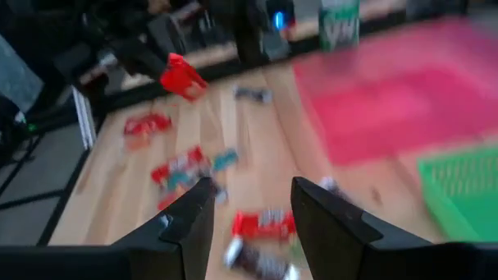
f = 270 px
Which way is the green basket at column 459, row 175 from the gripper, left or right? The green basket at column 459, row 175 is positioned to the gripper's right.
